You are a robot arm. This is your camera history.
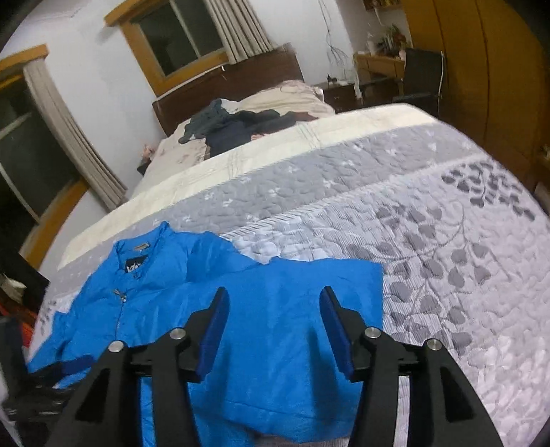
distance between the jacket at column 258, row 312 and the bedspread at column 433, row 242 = 19.9 centimeters
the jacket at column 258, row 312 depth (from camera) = 17.2 centimeters
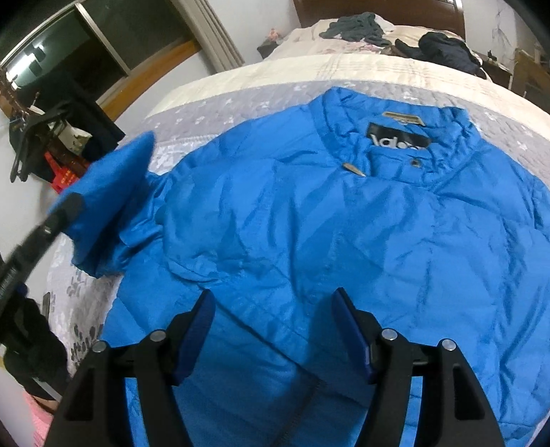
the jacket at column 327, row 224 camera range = 16.2 centimeters
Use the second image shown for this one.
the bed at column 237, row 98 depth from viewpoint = 36.1 centimeters
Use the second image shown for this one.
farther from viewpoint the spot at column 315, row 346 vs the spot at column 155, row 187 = The spot at column 155, row 187
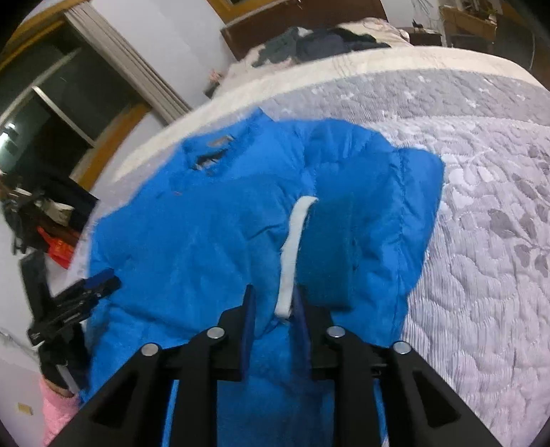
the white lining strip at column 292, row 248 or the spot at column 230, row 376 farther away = The white lining strip at column 292, row 248
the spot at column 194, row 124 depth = 47.6 centimeters
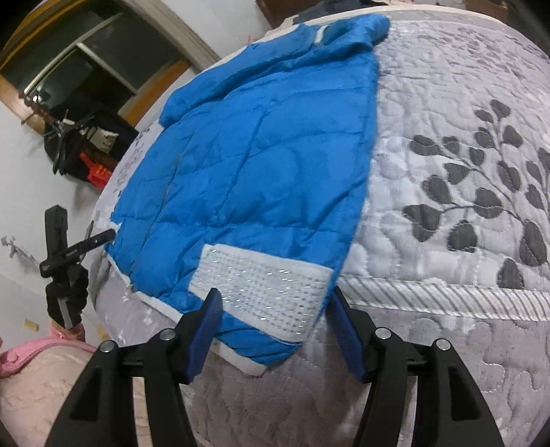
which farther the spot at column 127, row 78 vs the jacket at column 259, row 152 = The spot at column 127, row 78
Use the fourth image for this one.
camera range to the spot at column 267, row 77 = 24.3 centimeters
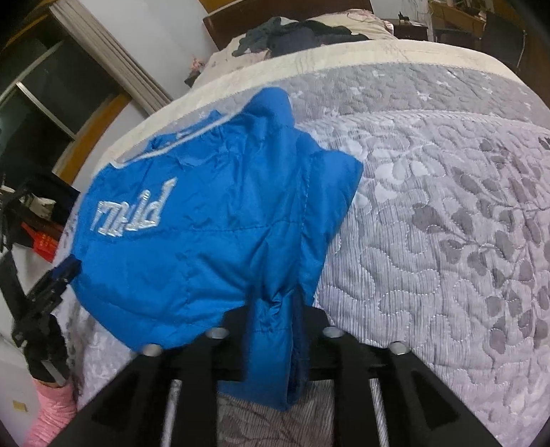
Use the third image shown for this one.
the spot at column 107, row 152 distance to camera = 132.7 centimeters
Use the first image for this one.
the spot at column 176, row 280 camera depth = 27.0 centimeters
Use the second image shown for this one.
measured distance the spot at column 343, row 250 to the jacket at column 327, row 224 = 2.5 centimeters
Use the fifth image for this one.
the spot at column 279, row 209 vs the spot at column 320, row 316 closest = The spot at column 320, row 316
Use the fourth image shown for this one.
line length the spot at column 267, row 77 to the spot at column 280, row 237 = 23.2 centimeters
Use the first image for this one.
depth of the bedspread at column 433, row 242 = 19.5 centimeters
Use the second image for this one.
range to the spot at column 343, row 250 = 14.8 centimeters
